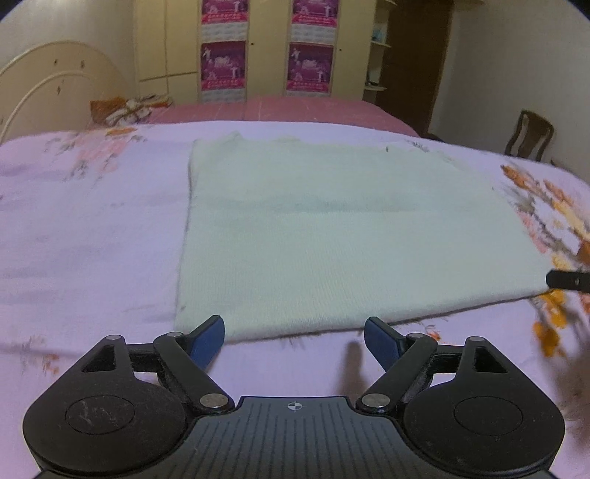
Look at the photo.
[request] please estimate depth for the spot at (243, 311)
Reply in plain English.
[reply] The depth at the spot at (243, 311) is 0.16 meters.
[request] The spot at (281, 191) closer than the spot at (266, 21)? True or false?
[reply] true
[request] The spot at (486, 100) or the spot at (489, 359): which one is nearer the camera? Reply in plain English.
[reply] In the depth comparison of the spot at (486, 100) and the spot at (489, 359), the closer one is the spot at (489, 359).
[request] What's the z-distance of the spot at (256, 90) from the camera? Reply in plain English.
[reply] In this image, the depth of the spot at (256, 90) is roughly 2.09 meters.
